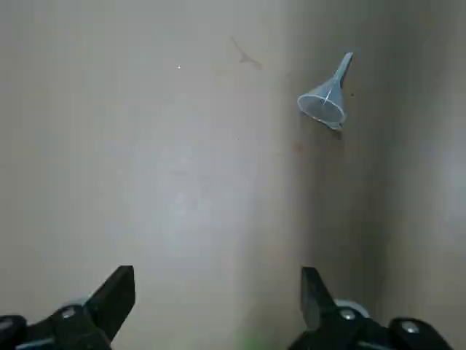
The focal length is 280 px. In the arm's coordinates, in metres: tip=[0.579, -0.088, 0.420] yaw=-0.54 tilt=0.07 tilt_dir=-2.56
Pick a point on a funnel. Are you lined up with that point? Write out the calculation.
Funnel: pixel (322, 103)
Going straight down, the gripper lands at: (240, 164)
Error right in the picture ≈ 0.155 m
Error up in the picture ≈ 0.114 m
Picture right, in the arm's axes = (cos(yaw), sin(yaw)) = (cos(-0.54), sin(-0.54)) = (0.858, -0.514)
Picture up, in the arm's axes = (-sin(yaw), cos(yaw)) = (0.514, 0.858)
Move = error right · picture right + error up · picture up = 0.155 · (0.858, -0.514) + 0.114 · (0.514, 0.858) = (0.192, 0.018) m
Goal = tip + move = (0.579, -0.088) + (0.192, 0.018) = (0.771, -0.070) m
Distance to move = √(0.192² + 0.018²) = 0.193 m
Lined up (within 0.02 m)? 0.193 ≥ 0.02, so no
